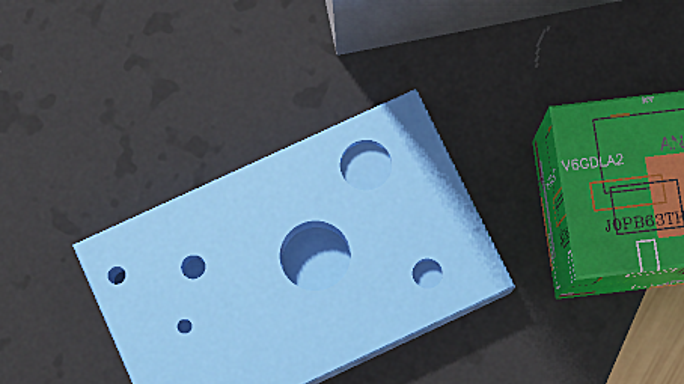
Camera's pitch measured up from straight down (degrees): 14
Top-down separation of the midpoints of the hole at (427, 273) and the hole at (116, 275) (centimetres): 8
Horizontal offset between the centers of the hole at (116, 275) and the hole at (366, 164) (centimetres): 7
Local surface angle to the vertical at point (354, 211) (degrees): 90
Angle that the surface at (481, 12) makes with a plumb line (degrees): 0
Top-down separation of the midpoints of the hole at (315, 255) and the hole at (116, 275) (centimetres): 5
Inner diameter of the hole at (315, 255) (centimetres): 2
